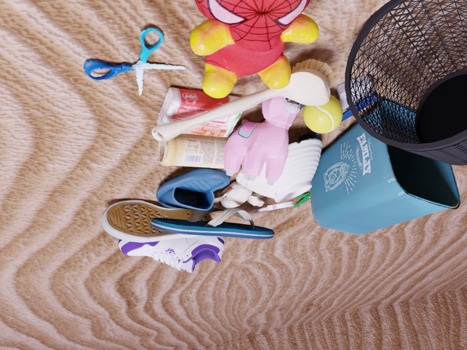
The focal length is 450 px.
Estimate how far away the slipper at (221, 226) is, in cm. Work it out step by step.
Edges: (151, 222), (273, 230)
Real size parallel to the image plane ≈ 25.1 cm
Size in pixels = √((273 - 151)² + (230 - 222)²) = 122 px
Depth = focal length · real size / size in pixels = 450 · 25.1 / 122 = 92.6 cm
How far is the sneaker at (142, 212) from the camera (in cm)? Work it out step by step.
Edges: (101, 215), (191, 214)
Real size parallel to the image plane ≈ 19.0 cm
Size in pixels = √((191 - 101)² + (215 - 214)²) = 90 px
Depth = focal length · real size / size in pixels = 450 · 19.0 / 90 = 95.0 cm
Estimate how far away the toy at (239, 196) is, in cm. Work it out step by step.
Edges: (226, 187), (260, 207)
Real size parallel to the image plane ≈ 8.3 cm
Size in pixels = √((260 - 226)² + (207 - 187)²) = 39 px
Depth = focal length · real size / size in pixels = 450 · 8.3 / 39 = 95.8 cm
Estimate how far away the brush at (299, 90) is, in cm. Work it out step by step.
Edges: (152, 128), (331, 86)
Real size parallel to the image plane ≈ 26.2 cm
Size in pixels = √((331 - 152)² + (128 - 86)²) = 184 px
Depth = focal length · real size / size in pixels = 450 · 26.2 / 184 = 64.1 cm
